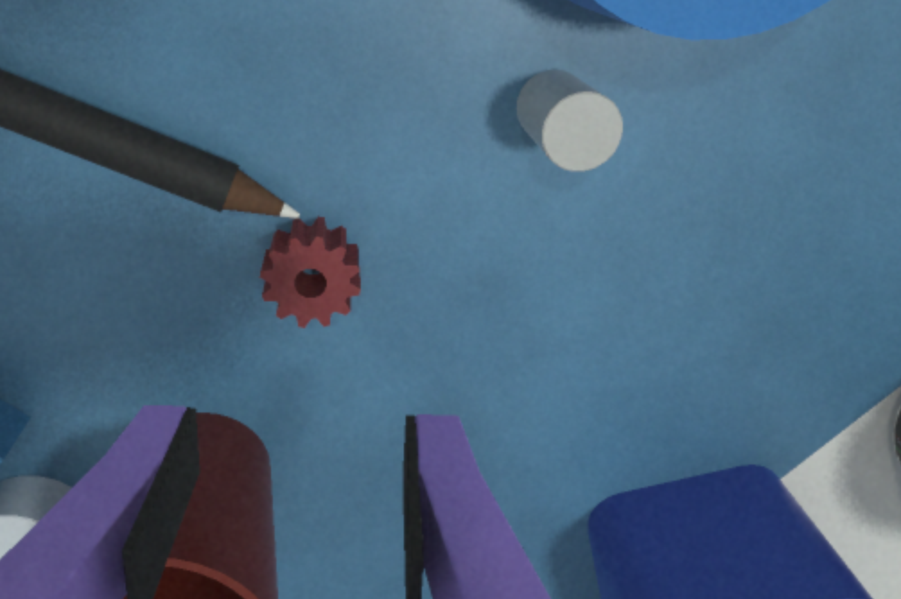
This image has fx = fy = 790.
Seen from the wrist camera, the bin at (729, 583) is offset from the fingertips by 5 inches right.
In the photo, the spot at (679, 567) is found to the right of the gripper.
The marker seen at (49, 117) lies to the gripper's left.
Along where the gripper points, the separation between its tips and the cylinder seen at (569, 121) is 4 inches.
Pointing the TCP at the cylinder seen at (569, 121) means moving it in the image up.
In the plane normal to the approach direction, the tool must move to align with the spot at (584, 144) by 3 inches right and 1 inch up.
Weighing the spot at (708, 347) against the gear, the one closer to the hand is the gear.
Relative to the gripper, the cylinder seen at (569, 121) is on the right.
